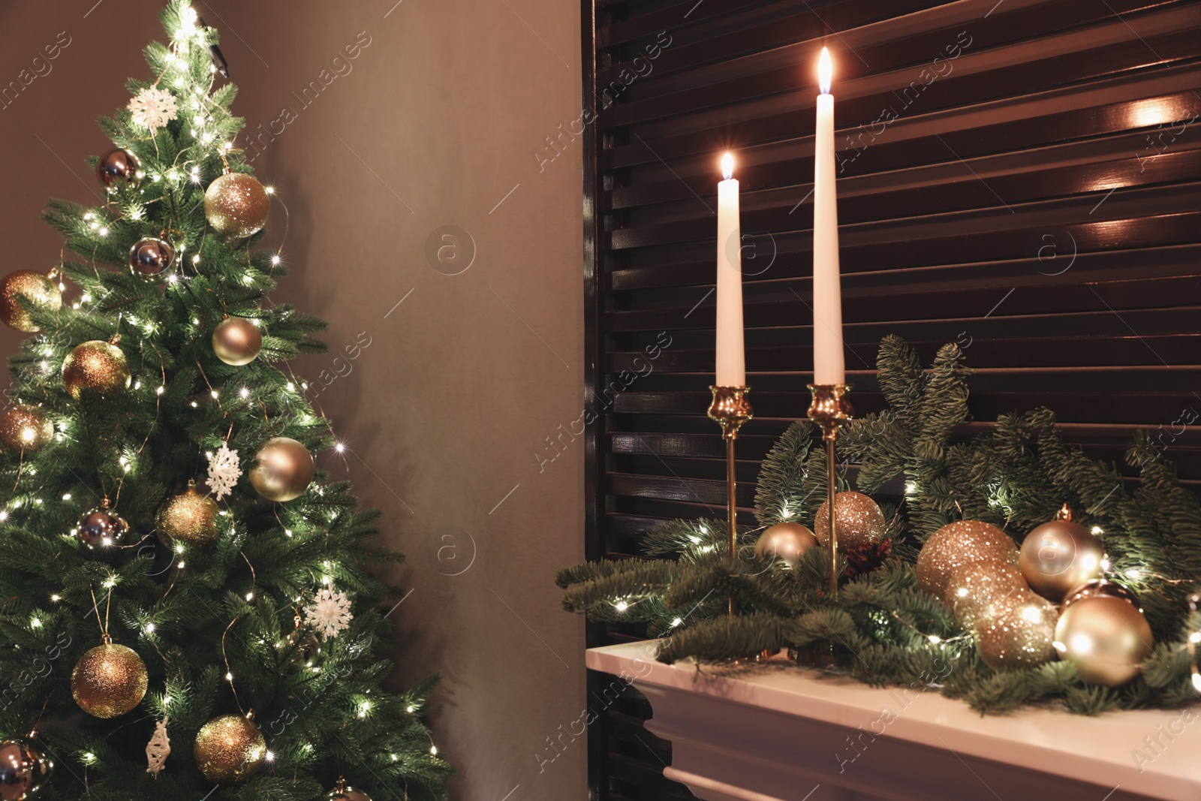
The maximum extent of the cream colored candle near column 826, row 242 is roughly 10.5 in.
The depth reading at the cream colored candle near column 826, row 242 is 34.5 in.
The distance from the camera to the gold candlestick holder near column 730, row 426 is 36.9 in.
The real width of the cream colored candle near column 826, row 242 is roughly 0.7 in.
